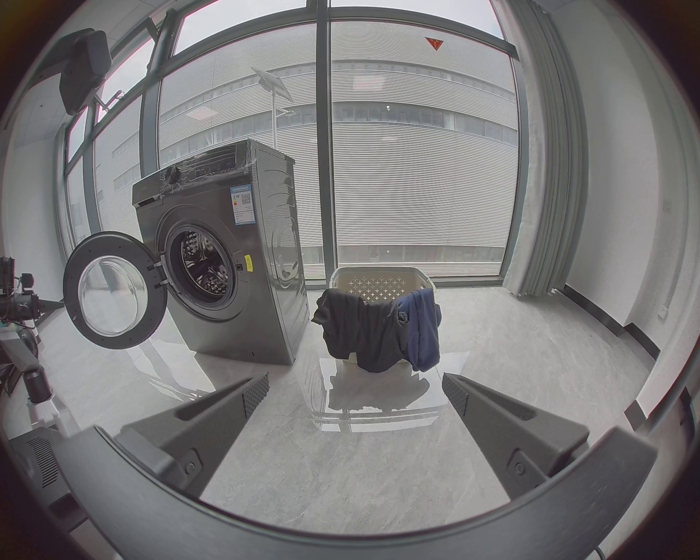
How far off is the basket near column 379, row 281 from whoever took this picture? 0.848 meters
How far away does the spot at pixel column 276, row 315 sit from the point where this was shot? 0.624 meters
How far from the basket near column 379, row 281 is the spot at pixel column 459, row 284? 0.888 meters
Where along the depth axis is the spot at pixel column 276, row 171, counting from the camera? 0.577 meters
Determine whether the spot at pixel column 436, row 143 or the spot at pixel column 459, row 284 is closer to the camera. The spot at pixel column 436, row 143
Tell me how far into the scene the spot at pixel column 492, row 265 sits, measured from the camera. 1.391 meters
